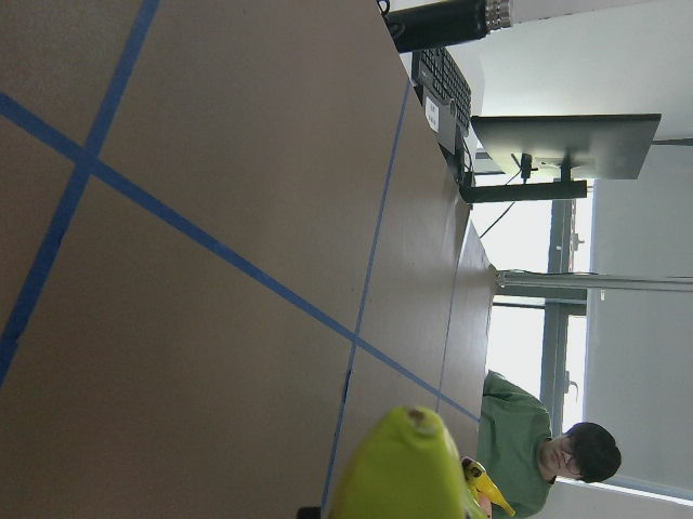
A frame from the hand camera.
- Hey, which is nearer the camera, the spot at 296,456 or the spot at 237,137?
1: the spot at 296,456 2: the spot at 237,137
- 2
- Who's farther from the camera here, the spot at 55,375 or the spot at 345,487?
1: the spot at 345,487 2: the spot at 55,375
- 2
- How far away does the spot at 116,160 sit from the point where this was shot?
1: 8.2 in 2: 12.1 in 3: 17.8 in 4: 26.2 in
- 2
